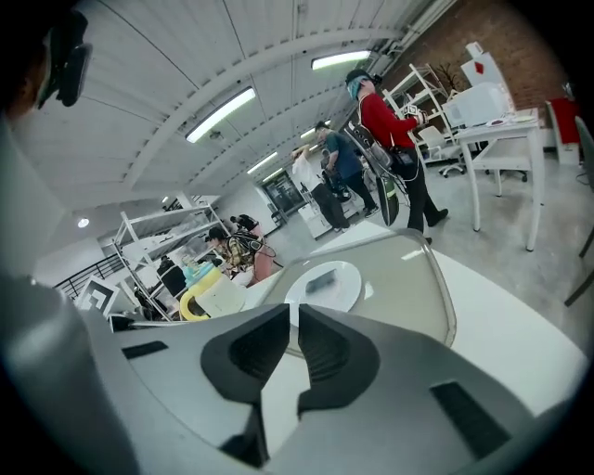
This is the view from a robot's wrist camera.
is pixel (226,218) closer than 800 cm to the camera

Yes.

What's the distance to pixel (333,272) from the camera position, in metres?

0.233

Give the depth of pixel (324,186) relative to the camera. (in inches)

77.9

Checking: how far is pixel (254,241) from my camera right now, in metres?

1.902

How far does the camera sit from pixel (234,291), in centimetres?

37.1

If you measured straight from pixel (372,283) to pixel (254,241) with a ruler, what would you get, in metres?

1.841

